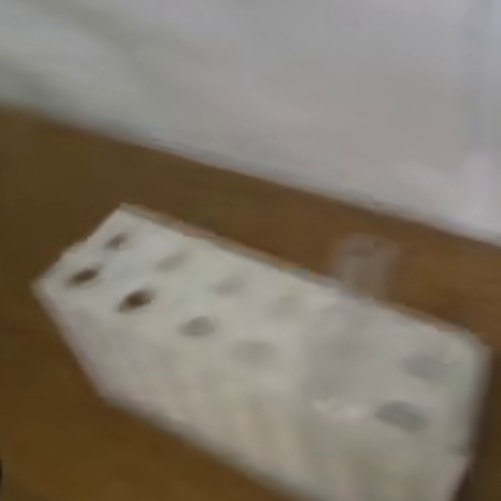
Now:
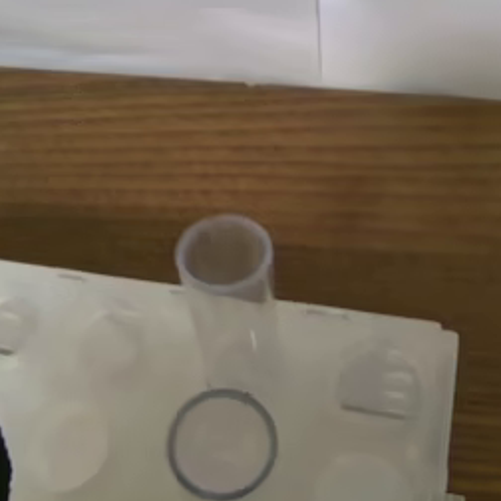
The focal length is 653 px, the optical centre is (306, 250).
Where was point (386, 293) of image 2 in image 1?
hidden
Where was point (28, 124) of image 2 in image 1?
[254, 210]
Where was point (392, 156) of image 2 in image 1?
[500, 286]
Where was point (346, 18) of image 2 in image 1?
[486, 183]
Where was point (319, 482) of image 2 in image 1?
[379, 404]
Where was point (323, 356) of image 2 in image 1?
[402, 342]
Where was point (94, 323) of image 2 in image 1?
[277, 295]
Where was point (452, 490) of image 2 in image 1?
out of view
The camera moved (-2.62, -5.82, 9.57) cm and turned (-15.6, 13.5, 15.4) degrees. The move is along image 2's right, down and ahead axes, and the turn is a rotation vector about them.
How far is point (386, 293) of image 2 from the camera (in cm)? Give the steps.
Match in image 1: hidden, so can't triangulate
Estimated depth ≈ 24.6 cm
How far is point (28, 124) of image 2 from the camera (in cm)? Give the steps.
Match in image 1: (254, 210)
Lens distortion: small
Without the rotation = (254, 210) rotated by (15.6, -13.5, -15.4) degrees = (51, 58)
Disparity in y = 58 - 124 = -66 px
Pixels from centre = 58 - 250 = -192 px
Depth = (focal length · move down - pixels from centre · move ahead) / disparity = (653 · (-5.82) - (-192) · 9.57) / (-66) = (-3800.46 - (-1837.44)) / (-66) = -1963.02 / (-66) = 29.7 cm
